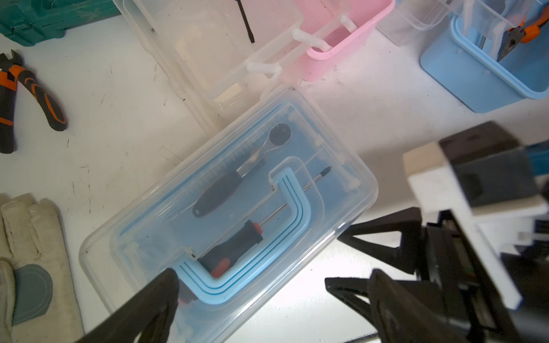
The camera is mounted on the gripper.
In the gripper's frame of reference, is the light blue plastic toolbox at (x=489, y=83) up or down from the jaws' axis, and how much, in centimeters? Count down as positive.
-6.8
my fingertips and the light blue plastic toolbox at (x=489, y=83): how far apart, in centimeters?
39.6
